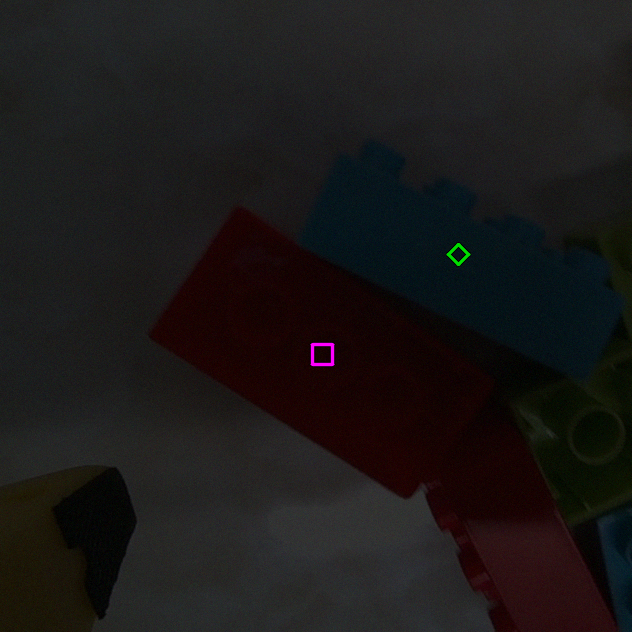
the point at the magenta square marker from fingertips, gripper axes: Left: 17 mm, up: 10 mm, forward: 30 mm.
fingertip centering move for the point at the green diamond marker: Right: 10 mm, up: 32 mm.
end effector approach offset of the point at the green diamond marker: 30 mm.
